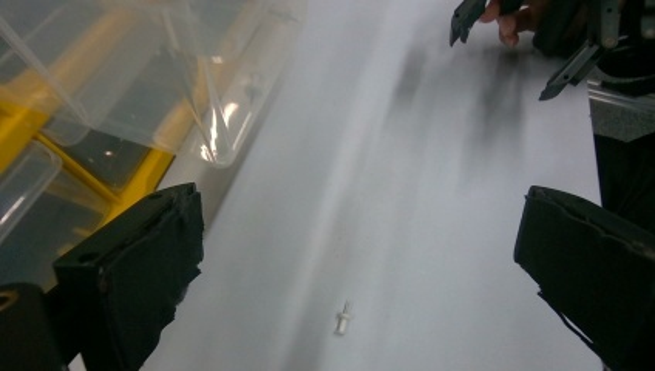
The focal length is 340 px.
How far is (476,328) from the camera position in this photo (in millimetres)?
229

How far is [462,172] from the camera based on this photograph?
288 mm

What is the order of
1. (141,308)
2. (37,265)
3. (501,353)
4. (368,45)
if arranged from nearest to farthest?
(141,308) → (37,265) → (501,353) → (368,45)

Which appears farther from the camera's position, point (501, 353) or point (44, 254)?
point (501, 353)

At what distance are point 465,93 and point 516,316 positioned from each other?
0.679 feet

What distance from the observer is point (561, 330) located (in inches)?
9.08

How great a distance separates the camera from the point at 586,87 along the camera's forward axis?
0.340 meters

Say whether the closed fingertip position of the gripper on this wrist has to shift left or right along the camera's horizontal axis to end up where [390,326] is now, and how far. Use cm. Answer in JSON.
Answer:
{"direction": "right", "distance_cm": 3.3}

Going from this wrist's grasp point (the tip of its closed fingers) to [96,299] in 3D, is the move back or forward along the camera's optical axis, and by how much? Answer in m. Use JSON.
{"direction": "back", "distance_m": 0.058}

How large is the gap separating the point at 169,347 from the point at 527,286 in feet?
0.829

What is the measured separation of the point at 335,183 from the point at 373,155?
4.3cm

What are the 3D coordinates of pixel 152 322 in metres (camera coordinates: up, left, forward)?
(-0.028, 0.036, 0.068)

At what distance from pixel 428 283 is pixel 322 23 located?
0.294 meters

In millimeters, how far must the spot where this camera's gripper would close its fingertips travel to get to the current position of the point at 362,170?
174

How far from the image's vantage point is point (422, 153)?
0.296 meters

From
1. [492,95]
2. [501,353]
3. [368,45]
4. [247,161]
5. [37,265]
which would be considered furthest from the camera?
[368,45]

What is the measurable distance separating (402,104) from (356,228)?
0.446ft

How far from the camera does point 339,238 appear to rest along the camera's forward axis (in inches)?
10.08

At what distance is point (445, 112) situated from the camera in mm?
319

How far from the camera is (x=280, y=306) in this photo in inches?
9.09

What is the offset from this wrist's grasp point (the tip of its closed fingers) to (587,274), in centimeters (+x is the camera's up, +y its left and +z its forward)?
(-1.1, -4.6, -4.3)

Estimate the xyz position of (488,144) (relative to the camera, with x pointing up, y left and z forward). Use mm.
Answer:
(37, -146, 303)

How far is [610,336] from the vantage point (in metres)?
0.066

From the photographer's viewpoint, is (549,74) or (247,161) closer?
(247,161)

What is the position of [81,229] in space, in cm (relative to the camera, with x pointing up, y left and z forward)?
(-2.8, 15.8, 21.3)

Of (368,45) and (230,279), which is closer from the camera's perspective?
(230,279)

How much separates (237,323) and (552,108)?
13.46 inches
